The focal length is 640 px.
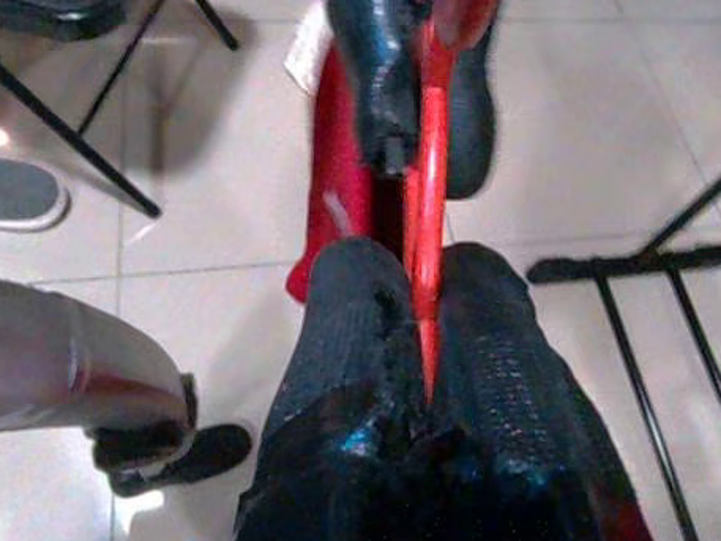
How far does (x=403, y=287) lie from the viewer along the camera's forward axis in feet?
0.253

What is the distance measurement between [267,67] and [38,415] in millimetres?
876

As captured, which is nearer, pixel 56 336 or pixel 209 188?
pixel 56 336

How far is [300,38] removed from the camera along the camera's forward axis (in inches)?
45.59

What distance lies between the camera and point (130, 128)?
3.495ft

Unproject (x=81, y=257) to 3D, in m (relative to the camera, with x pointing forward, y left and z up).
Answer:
(0.958, 0.421, 0.021)

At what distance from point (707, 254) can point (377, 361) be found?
1102mm

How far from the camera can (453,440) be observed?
6.3cm

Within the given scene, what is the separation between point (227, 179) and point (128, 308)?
259 millimetres

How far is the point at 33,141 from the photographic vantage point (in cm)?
104.2

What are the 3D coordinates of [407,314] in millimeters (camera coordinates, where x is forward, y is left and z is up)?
(73, -5, -5)

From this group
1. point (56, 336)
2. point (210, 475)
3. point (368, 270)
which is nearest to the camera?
point (368, 270)

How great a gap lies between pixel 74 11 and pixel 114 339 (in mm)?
471

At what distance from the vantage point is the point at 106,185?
40.04 inches

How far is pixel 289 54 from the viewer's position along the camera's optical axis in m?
1.167

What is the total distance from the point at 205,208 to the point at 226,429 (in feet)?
1.179

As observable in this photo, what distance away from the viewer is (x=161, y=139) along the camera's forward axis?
1060 mm

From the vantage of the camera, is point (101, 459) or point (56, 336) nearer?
point (56, 336)

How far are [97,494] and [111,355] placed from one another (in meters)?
0.444

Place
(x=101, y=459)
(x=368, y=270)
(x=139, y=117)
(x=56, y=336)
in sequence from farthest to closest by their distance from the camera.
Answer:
(x=139, y=117) > (x=101, y=459) > (x=56, y=336) > (x=368, y=270)

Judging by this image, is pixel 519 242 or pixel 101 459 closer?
pixel 101 459

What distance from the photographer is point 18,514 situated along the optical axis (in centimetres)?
81.1

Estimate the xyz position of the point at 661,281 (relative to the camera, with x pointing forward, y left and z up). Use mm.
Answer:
(1018, -485, -16)
